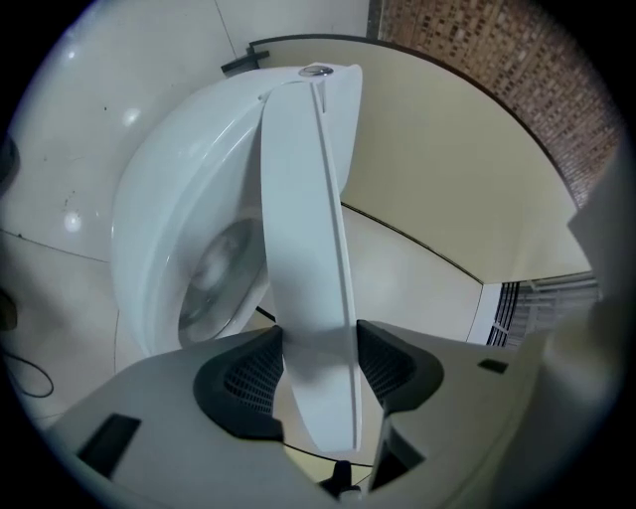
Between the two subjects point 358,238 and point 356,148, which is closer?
point 356,148

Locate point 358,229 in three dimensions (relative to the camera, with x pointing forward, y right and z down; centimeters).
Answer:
(98.3, 25.1, -14.8)

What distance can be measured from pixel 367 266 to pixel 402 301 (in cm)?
32.6

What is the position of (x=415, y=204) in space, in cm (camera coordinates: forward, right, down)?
(65.4, 47.1, -23.3)

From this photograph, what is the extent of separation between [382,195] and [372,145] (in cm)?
29.0

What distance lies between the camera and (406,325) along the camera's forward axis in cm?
82.0

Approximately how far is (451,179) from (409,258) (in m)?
0.604

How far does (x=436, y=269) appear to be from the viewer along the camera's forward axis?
35.40 inches

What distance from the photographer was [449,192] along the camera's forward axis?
47.8cm

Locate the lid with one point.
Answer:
[303, 230]

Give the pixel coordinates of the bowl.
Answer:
(200, 269)

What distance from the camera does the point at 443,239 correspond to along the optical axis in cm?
74.4

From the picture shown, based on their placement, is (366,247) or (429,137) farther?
(366,247)

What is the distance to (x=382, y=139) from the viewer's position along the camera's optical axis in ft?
1.491

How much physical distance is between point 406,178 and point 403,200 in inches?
5.74

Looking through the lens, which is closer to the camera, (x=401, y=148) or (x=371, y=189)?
(x=401, y=148)

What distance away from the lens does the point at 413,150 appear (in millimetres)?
426

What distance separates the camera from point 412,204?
0.665 m

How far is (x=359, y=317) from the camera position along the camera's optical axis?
0.845 metres
